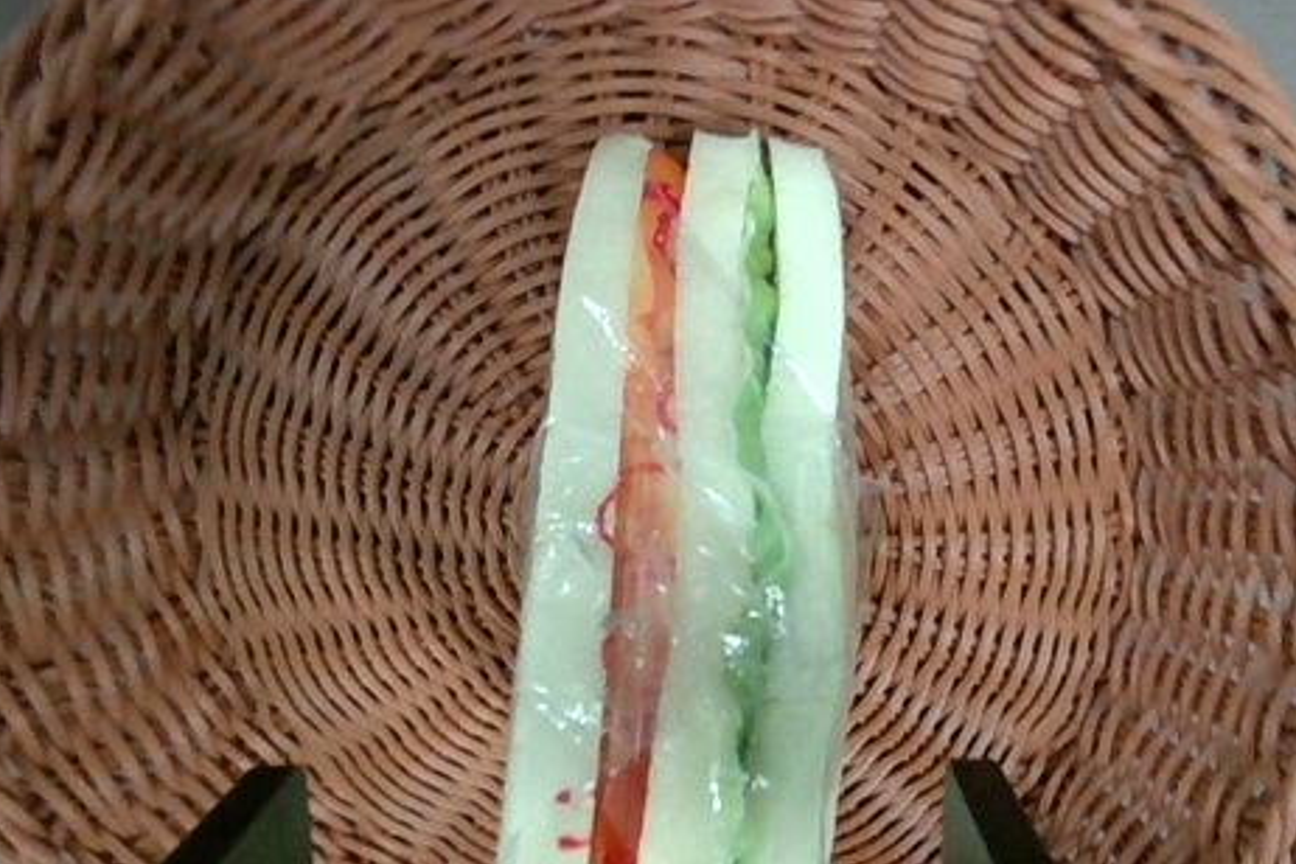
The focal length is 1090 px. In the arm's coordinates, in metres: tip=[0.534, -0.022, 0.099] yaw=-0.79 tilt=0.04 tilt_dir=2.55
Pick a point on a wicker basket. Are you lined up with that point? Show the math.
Wicker basket: pixel (1145, 475)
Where the gripper would land: (690, 780)
Offset right in the image: about 0.091 m
Offset up in the image: about 0.029 m
Image right, in the arm's axes = (cos(yaw), sin(yaw)) = (cos(-0.79), sin(-0.79)) = (0.704, -0.710)
Image up, in the arm's axes = (-sin(yaw), cos(yaw)) = (0.710, 0.704)
Move = offset right * image right + offset up * image up = 0.091 * (0.704, -0.710) + 0.029 * (0.710, 0.704) = (0.085, -0.044) m
New position = tip + move = (0.534, -0.022) + (0.085, -0.044) = (0.619, -0.066) m
Distance to move = sqrt(0.085^2 + (-0.044)^2) = 0.096 m
Lined up (within 0.02 m)? 0.096 >= 0.02, so no
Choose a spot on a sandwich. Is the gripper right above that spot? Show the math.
Sandwich: pixel (683, 615)
Where the gripper would land: (690, 780)
Offset right in the image: about 0.000 m
Offset up in the image: about 0.025 m
Image right, in the arm's axes = (cos(yaw), sin(yaw)) = (cos(-0.79), sin(-0.79)) = (0.704, -0.710)
Image up, in the arm's axes = (-sin(yaw), cos(yaw)) = (0.710, 0.704)
Move = offset right * image right + offset up * image up = 0.000 * (0.704, -0.710) + 0.025 * (0.710, 0.704) = (0.018, 0.018) m
New position = tip + move = (0.534, -0.022) + (0.018, 0.018) = (0.552, -0.004) m
Distance to move = sqrt(0.018^2 + 0.018^2) = 0.025 m
Lined up (within 0.02 m)? 0.025 >= 0.02, so no
